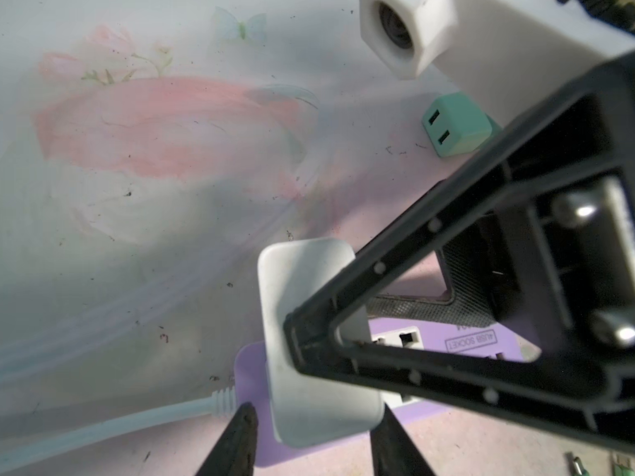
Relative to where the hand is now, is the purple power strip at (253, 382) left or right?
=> For the purple power strip at (253, 382), it's left.
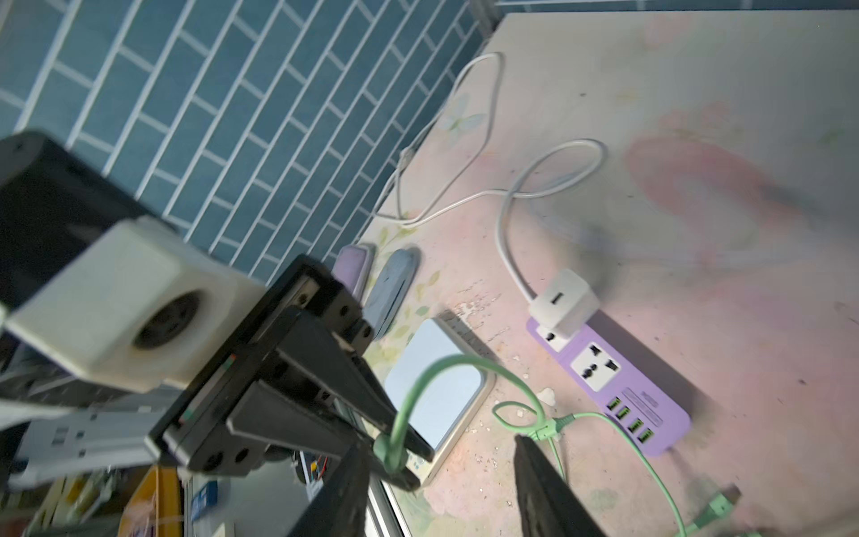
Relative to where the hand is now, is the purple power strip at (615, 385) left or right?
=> For the purple power strip at (615, 385), it's right.
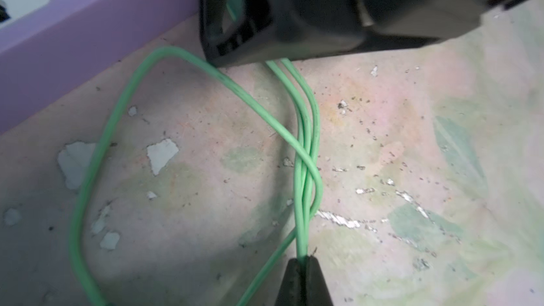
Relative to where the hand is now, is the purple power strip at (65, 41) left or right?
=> For the purple power strip at (65, 41), it's left.
